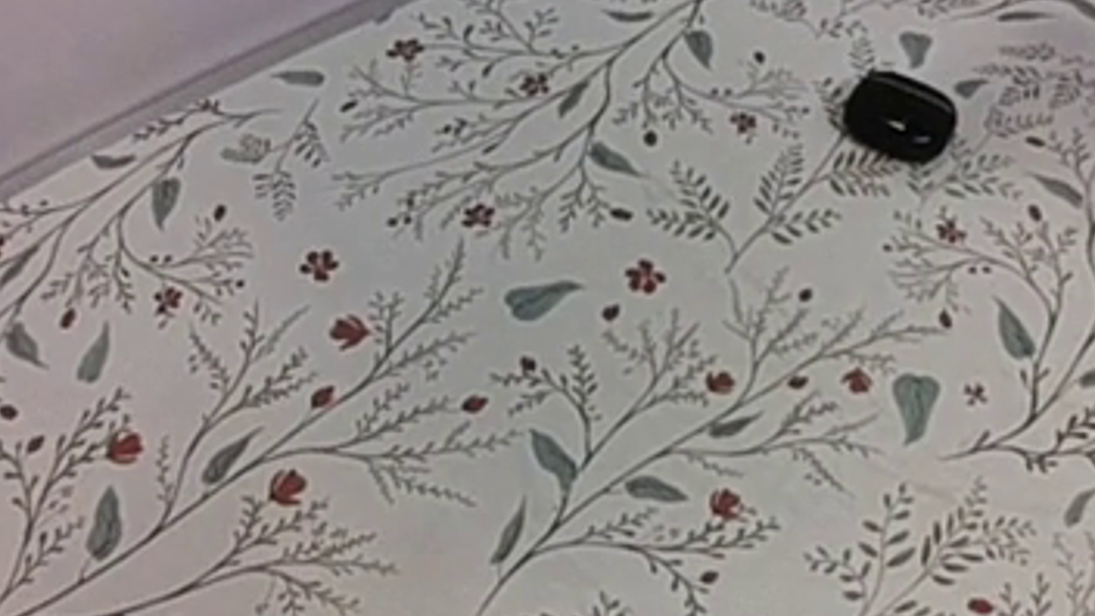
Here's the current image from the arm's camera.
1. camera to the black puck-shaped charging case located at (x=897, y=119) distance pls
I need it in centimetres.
49.5 cm
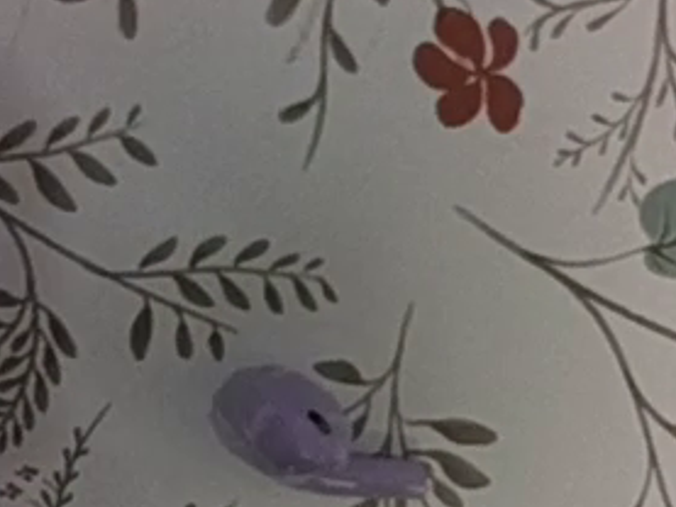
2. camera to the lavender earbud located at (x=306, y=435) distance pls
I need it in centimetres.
11.9 cm
